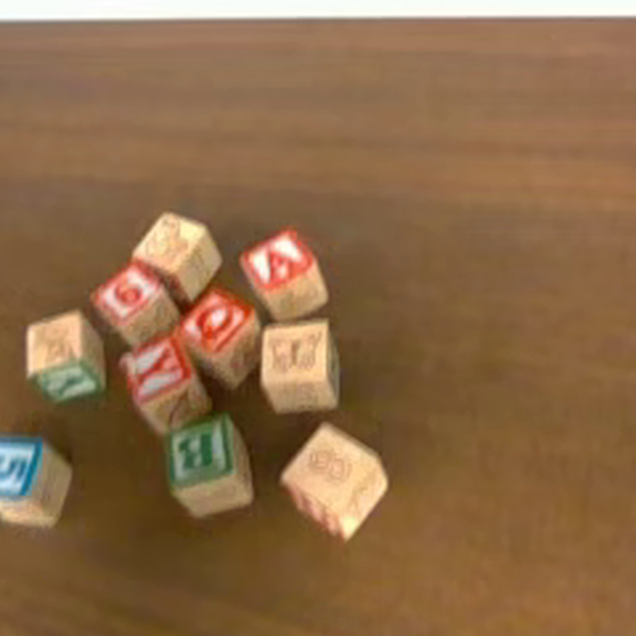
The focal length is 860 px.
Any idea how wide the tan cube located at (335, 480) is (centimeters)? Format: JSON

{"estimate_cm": 4.1}

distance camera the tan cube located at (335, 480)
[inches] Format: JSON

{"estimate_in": 14.2}

